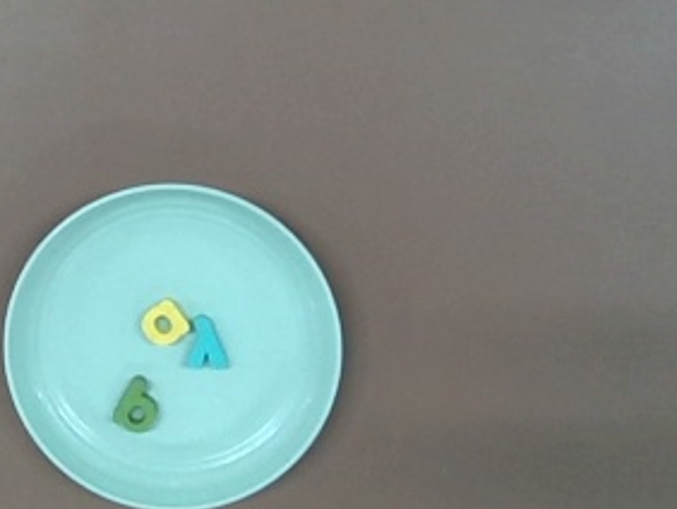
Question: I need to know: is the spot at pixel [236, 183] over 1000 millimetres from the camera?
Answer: no

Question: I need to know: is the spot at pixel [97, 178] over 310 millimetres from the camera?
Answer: yes

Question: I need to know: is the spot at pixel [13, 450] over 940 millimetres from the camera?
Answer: no

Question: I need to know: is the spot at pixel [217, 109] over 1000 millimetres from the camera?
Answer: no

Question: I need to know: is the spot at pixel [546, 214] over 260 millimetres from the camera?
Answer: yes

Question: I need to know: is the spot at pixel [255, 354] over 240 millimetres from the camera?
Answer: yes

